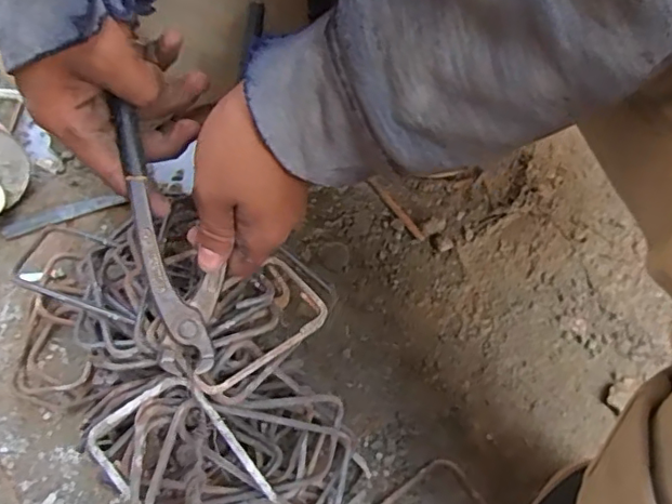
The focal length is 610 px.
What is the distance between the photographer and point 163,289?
1.142 ft

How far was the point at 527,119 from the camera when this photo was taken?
22.3 cm

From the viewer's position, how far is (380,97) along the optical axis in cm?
25.8

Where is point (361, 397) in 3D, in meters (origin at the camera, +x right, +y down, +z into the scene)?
(0.024, 0.127, 0.517)

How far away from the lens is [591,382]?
0.515m

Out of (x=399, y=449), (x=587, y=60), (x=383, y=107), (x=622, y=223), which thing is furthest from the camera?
(x=622, y=223)

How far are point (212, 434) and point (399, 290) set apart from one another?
26.8cm

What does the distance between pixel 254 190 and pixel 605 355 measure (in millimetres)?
374

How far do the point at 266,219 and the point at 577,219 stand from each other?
394mm

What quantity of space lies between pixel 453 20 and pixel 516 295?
382 millimetres

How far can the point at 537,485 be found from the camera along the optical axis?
0.470m

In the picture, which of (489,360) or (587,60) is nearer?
(587,60)

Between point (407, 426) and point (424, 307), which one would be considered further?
point (424, 307)

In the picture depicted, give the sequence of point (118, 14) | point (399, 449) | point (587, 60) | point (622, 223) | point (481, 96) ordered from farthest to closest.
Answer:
1. point (622, 223)
2. point (399, 449)
3. point (118, 14)
4. point (481, 96)
5. point (587, 60)

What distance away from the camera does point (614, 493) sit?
0.233 m

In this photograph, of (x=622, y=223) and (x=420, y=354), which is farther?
(x=622, y=223)

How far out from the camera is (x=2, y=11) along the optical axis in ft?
0.976

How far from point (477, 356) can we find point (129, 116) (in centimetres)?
35.1

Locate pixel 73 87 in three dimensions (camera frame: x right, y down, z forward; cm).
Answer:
(-13.2, -8.3, 32.2)

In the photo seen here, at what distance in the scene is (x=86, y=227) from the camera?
23.91 inches

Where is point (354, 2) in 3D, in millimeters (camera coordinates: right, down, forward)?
(8, -101, 254)

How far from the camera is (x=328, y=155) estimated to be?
0.980ft

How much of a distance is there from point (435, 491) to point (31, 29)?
15.87 inches
